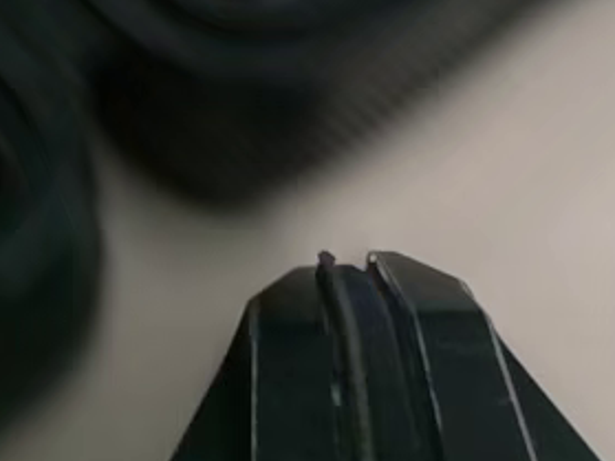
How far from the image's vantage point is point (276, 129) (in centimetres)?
9.7

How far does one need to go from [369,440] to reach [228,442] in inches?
0.40

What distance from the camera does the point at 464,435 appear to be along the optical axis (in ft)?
0.21

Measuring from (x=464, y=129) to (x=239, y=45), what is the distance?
3.7cm

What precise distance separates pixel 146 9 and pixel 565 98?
5.8 centimetres

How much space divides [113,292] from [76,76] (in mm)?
26

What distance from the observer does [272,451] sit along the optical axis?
6.2 centimetres

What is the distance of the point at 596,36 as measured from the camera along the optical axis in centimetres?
12.3

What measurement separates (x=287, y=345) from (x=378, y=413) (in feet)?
0.04

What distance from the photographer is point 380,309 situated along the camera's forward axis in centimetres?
7.6

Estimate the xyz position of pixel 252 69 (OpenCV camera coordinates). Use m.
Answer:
(-0.006, -0.017, 0.090)

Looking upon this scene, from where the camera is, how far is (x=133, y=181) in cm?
10.7

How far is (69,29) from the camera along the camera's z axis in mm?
91

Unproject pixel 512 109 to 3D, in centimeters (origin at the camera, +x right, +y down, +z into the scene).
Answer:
(2.8, -1.6, 11.6)

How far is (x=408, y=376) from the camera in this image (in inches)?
2.66

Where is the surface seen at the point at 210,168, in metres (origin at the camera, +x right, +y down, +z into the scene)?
(-0.012, -0.007, 0.101)

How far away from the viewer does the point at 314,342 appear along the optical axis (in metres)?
0.07

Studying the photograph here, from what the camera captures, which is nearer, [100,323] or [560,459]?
[560,459]

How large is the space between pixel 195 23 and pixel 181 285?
0.03 meters

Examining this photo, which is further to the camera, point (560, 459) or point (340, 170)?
point (340, 170)
